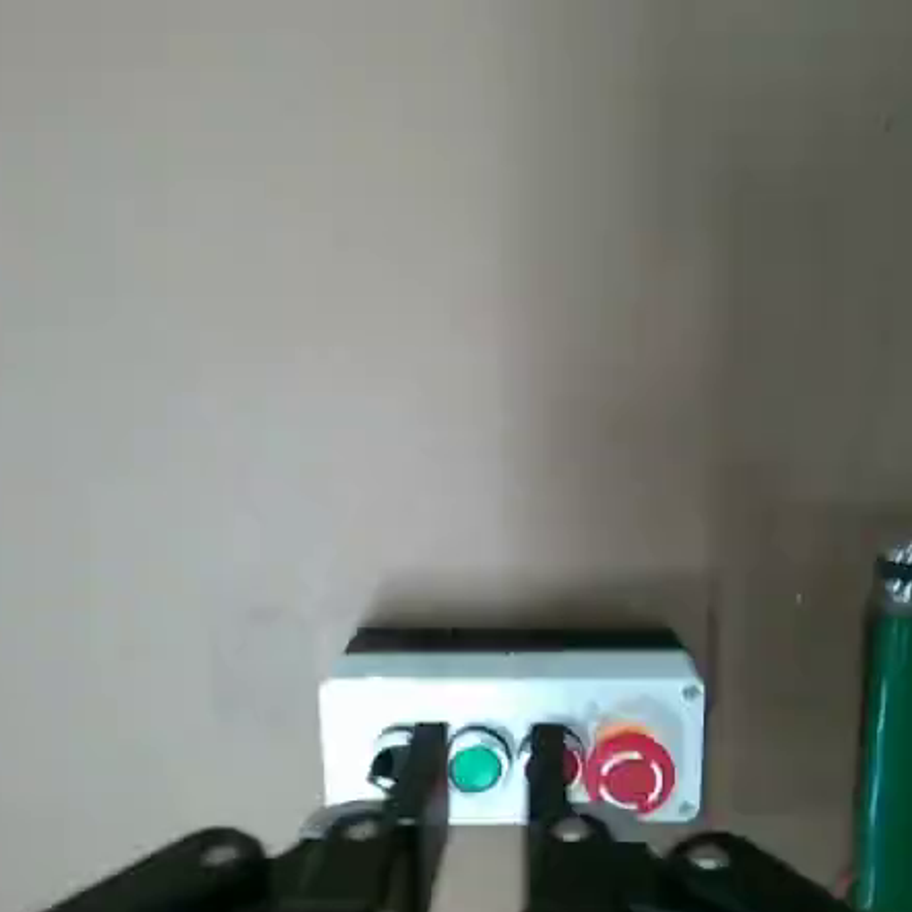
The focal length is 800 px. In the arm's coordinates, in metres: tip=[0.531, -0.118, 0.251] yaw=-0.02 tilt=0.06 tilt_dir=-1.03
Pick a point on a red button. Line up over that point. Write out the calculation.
Red button: at (628, 768)
Where the gripper would land: (511, 520)
Offset right in the picture ≈ 0.050 m
Offset up in the picture ≈ -0.092 m
Picture right, in the arm's axes = (cos(yaw), sin(yaw)) = (cos(-0.02), sin(-0.02)) = (1.000, -0.020)
Picture up, in the arm's axes = (-sin(yaw), cos(yaw)) = (0.020, 1.000)
Move = offset right * picture right + offset up * picture up = 0.050 * (1.000, -0.020) + (-0.092) * (0.020, 1.000) = (0.048, -0.093) m
New position = tip + move = (0.531, -0.118) + (0.048, -0.093) = (0.579, -0.211) m
Length of the move = sqrt(0.048^2 + (-0.093)^2) = 0.105 m
Lined up to begin with (within 0.02 m)? 0.105 >= 0.02, so no
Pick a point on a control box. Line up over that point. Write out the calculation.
Control box: at (624, 690)
Where the gripper would land: (511, 520)
Offset right in the picture ≈ 0.050 m
Offset up in the picture ≈ -0.064 m
Picture right, in the arm's axes = (cos(yaw), sin(yaw)) = (cos(-0.02), sin(-0.02)) = (1.000, -0.020)
Picture up, in the arm's axes = (-sin(yaw), cos(yaw)) = (0.020, 1.000)
Move = offset right * picture right + offset up * picture up = 0.050 * (1.000, -0.020) + (-0.064) * (0.020, 1.000) = (0.049, -0.065) m
New position = tip + move = (0.531, -0.118) + (0.049, -0.065) = (0.580, -0.183) m
Length of the move = sqrt(0.049^2 + (-0.065)^2) = 0.081 m
Lined up to begin with (within 0.02 m)? 0.081 >= 0.02, so no
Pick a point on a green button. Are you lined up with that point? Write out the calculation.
Green button: at (473, 768)
Where the gripper would land: (511, 520)
Offset right in the picture ≈ -0.016 m
Offset up in the picture ≈ -0.095 m
Picture right, in the arm's axes = (cos(yaw), sin(yaw)) = (cos(-0.02), sin(-0.02)) = (1.000, -0.020)
Picture up, in the arm's axes = (-sin(yaw), cos(yaw)) = (0.020, 1.000)
Move = offset right * picture right + offset up * picture up = -0.016 * (1.000, -0.020) + (-0.095) * (0.020, 1.000) = (-0.018, -0.095) m
New position = tip + move = (0.531, -0.118) + (-0.018, -0.095) = (0.513, -0.213) m
Length of the move = sqrt((-0.018)^2 + (-0.095)^2) = 0.097 m
Lined up (within 0.02 m)? 0.097 >= 0.02, so no
